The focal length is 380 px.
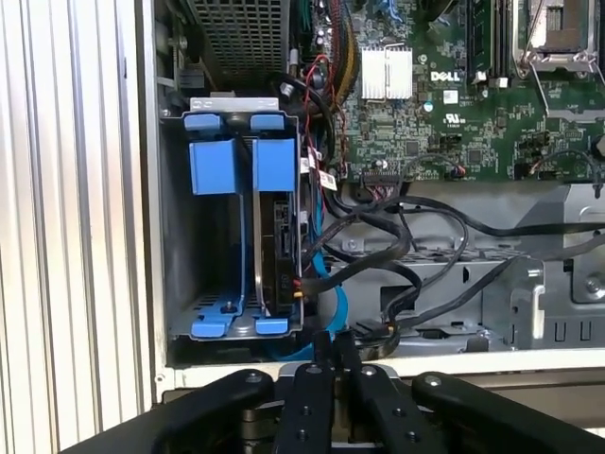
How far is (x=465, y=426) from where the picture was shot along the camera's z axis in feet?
0.294

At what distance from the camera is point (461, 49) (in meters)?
0.328

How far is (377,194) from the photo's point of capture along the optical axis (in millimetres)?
326

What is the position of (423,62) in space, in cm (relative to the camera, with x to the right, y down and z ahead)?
(10.6, -14.8, 32.6)

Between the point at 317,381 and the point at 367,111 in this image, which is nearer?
the point at 317,381

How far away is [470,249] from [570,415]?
0.162 metres

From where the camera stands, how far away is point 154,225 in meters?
0.177

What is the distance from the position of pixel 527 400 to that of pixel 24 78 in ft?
1.434

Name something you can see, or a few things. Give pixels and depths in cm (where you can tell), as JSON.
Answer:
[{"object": "disk", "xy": [279, 249], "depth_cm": 19.6}, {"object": "blue cable", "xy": [341, 306]}]

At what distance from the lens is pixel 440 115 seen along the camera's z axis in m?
0.331

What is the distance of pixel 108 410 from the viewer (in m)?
0.194

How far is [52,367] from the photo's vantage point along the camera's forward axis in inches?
12.96

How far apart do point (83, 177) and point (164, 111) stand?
18.8cm

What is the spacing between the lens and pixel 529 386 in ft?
0.628

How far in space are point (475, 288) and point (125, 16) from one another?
36.2 centimetres

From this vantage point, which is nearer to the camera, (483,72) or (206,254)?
(206,254)

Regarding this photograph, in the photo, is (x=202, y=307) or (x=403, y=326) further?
(x=403, y=326)

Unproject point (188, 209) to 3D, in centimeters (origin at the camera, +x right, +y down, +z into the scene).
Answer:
(-7.2, -1.4, 23.8)
